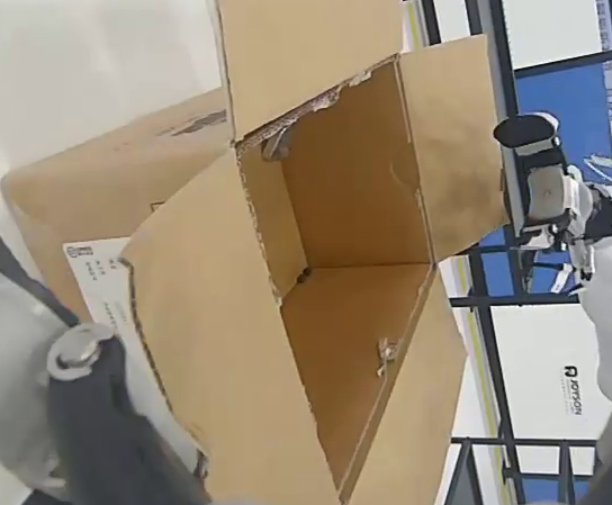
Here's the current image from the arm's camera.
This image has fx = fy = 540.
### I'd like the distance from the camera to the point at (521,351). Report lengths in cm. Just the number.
343.1

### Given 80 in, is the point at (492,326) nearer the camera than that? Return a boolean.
false

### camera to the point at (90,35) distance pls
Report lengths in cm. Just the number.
39.3

